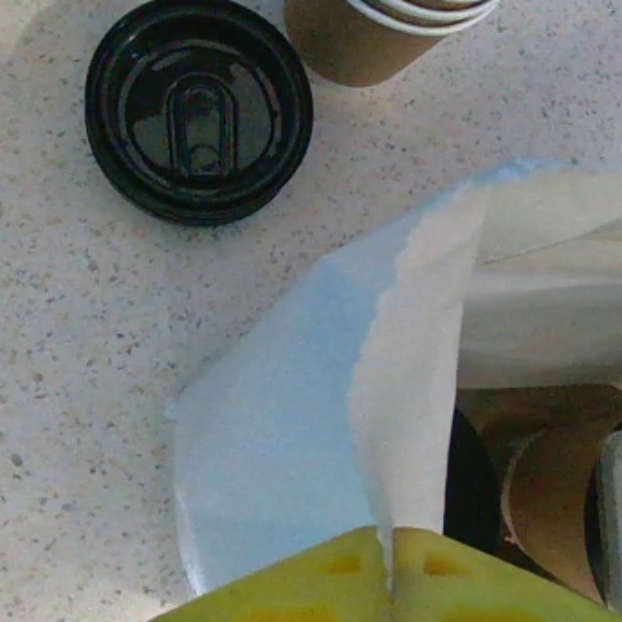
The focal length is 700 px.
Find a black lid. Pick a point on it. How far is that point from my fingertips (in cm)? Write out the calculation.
Where the fingertips would meet: pixel (391, 568), depth ≈ 9.3 cm
Black lid: pixel (199, 105), depth ≈ 29.8 cm
Forward = object depth - fingertip depth = 29.8 - 9.3 = 20.5 cm
Right of the fingertips ≈ -7.9 cm
Down from the fingertips ≈ -12.1 cm
Total distance = sqrt(forward^2 + right^2 + down^2) = sqrt(20.5^2 + (-7.9)^2 + (-12.1)^2) = 25.1 cm
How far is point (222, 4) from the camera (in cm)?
28.4
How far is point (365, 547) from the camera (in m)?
0.083
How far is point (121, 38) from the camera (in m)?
0.274
